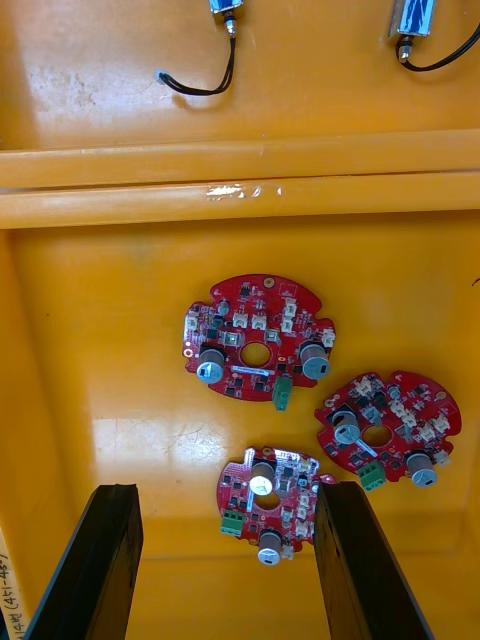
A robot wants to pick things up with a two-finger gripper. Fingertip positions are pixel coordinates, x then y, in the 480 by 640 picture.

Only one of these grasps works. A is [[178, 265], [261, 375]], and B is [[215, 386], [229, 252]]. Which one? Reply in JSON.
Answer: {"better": "B", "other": "slips"}

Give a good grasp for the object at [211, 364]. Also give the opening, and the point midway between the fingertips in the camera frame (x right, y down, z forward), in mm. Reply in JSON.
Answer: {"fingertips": [[223, 393], [229, 259]], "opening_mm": 90, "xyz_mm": [-3, 13, 246]}

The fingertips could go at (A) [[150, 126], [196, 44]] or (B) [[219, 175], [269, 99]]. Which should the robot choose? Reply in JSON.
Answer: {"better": "A", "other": "misses"}

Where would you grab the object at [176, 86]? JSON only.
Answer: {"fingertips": [[196, 59], [209, 124]]}

